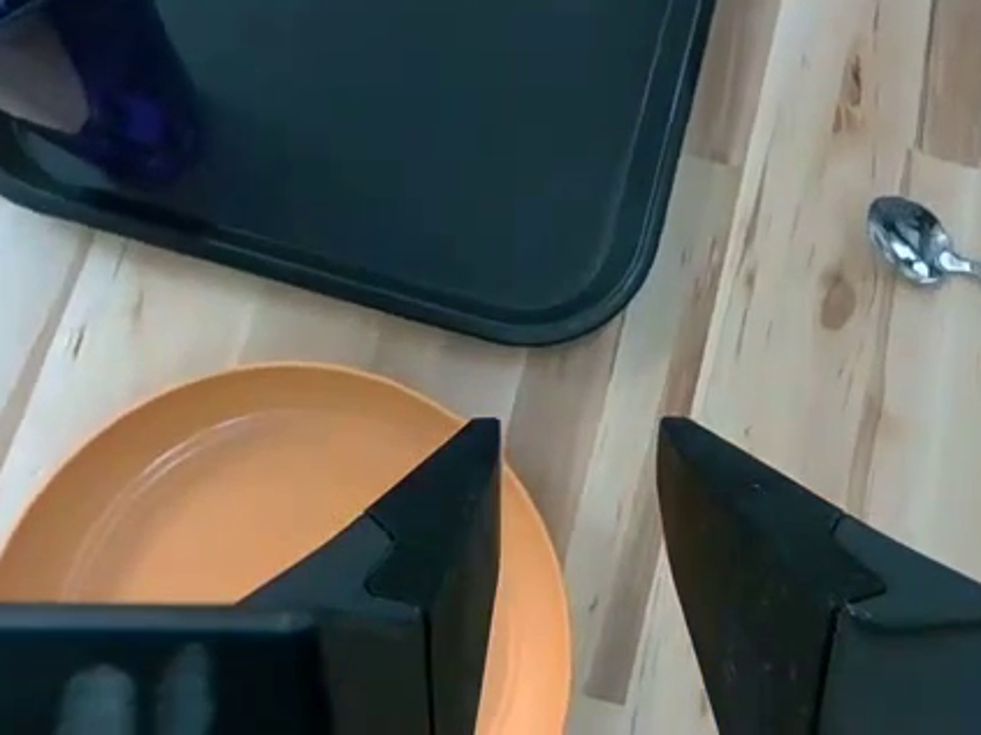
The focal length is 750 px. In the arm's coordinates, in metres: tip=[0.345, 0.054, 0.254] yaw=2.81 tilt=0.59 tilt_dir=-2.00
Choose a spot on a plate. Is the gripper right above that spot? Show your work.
Plate: pixel (216, 513)
Spot straight below the gripper: (506, 491)
Error right in the picture ~ -0.135 m
Error up in the picture ~ -0.010 m
Picture right, in the arm's axes = (cos(yaw), sin(yaw)) = (cos(2.81), sin(2.81)) = (-0.946, 0.326)
Picture up, in the arm's axes = (-sin(yaw), cos(yaw)) = (-0.326, -0.946)
Move = error right * picture right + error up * picture up = -0.135 * (-0.946, 0.326) + (-0.010) * (-0.326, -0.946) = (0.131, -0.035) m
Goal = tip + move = (0.345, 0.054) + (0.131, -0.035) = (0.476, 0.019) m
Distance to move = sqrt(0.131**2 + (-0.035)**2) = 0.136 m
Lined up (within 0.02 m)? 0.136 >= 0.02, so no
